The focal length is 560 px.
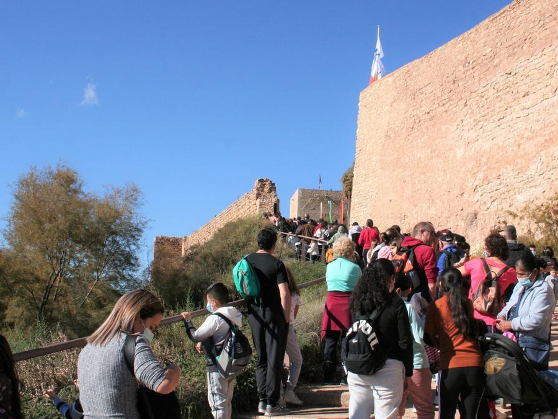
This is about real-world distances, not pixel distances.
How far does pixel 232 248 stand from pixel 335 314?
16591mm

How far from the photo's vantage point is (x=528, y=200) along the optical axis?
16.2m

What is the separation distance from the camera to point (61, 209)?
2159 cm

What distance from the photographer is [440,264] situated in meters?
5.84

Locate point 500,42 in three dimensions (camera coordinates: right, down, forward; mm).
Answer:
(7443, -5615, 18625)

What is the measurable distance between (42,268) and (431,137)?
51.3ft

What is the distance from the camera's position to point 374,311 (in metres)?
3.74

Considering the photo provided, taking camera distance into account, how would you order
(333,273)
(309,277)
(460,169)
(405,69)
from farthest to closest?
(405,69) → (460,169) → (309,277) → (333,273)

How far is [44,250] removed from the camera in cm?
2127

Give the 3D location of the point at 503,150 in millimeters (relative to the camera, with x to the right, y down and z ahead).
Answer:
(7300, -1912, 17959)

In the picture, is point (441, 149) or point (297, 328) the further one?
point (441, 149)

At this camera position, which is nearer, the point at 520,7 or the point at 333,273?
the point at 333,273

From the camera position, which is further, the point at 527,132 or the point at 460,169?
the point at 460,169

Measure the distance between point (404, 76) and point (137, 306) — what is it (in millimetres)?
23432

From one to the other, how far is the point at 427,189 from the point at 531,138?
565 centimetres

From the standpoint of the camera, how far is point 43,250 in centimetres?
2125

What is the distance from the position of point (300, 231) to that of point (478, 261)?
43.8 ft

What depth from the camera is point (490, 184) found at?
1830 centimetres

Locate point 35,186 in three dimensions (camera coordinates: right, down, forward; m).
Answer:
(-9.15, -0.86, 21.62)

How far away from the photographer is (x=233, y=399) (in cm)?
523

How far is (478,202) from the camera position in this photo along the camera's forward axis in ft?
61.5

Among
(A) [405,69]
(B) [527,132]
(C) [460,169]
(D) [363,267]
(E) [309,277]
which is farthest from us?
(A) [405,69]

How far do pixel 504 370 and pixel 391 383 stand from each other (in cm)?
74
